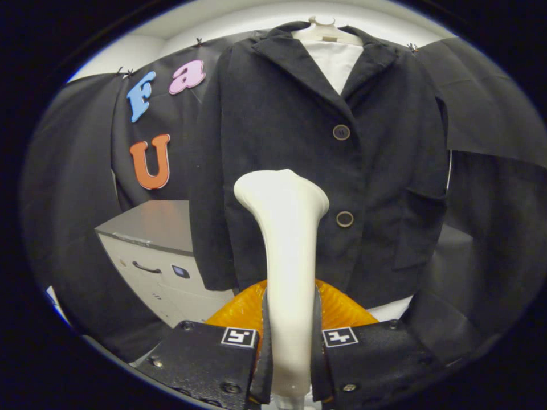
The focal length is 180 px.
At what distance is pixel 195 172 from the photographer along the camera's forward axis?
25.0 centimetres

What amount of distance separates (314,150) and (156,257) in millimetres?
399

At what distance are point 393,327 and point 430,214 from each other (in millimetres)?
251

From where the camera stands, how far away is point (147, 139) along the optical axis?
72.2 cm

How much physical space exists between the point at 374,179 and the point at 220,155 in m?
0.216

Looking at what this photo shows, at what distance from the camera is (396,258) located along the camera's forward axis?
234 mm

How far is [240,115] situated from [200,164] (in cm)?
9.7

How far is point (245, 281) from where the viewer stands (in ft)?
0.945

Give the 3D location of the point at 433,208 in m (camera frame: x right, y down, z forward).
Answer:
(0.246, 0.006, 0.203)

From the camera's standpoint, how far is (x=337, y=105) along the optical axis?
18.9 cm

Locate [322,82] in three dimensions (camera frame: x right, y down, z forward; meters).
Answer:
(0.059, -0.192, 0.187)

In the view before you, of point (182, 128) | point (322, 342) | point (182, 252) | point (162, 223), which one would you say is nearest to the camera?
point (322, 342)

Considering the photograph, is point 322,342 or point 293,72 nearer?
point 322,342

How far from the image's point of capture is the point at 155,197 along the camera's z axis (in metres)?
0.833

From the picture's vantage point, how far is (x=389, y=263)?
23.9 centimetres

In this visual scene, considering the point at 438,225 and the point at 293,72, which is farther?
the point at 438,225

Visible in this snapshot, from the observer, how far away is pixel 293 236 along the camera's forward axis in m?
0.116

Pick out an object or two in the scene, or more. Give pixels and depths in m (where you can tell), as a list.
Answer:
- white cabinet (152,256): 0.336 m
- white hanger (326,31)
- black jacket (323,154): 0.218 m
- white garment steamer (286,228): 0.119 m
